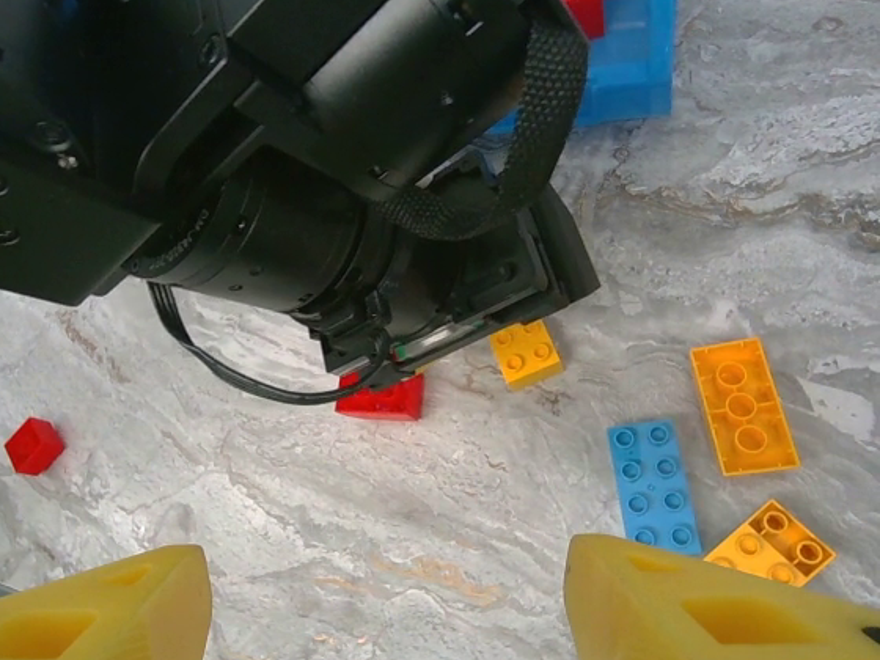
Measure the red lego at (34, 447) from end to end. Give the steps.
True size ≈ 3.8 cm
Edge pixels: (17, 430), (51, 465)
Apparent size = √((51 - 17)² + (465 - 430)²) = 49 px
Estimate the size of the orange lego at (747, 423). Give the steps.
True size ≈ 6.3 cm
Edge pixels: (724, 344), (762, 472)
Apparent size = √((762 - 724)² + (472 - 344)²) = 134 px
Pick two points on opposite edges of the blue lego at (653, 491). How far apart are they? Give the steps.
True size ≈ 3.1 cm
Edge pixels: (621, 498), (687, 484)
Apparent size = √((687 - 621)² + (498 - 484)²) = 67 px
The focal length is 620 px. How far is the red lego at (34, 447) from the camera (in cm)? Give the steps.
Depth = focal length × true size / apparent size = 620 × 3.8 / 49 = 48.1 cm
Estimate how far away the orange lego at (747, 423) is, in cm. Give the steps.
Depth = focal length × true size / apparent size = 620 × 6.3 / 134 = 29.1 cm
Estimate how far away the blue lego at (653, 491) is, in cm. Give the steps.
Depth = focal length × true size / apparent size = 620 × 3.1 / 67 = 28.7 cm
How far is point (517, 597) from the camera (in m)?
0.32
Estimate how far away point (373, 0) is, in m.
0.12
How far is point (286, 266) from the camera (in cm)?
16.7
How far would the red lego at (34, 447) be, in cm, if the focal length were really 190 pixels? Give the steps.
Depth = focal length × true size / apparent size = 190 × 3.8 / 49 = 14.7 cm
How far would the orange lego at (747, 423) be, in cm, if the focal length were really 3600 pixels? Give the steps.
Depth = focal length × true size / apparent size = 3600 × 6.3 / 134 = 169.3 cm
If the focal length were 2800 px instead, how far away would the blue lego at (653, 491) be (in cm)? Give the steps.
Depth = focal length × true size / apparent size = 2800 × 3.1 / 67 = 129.6 cm
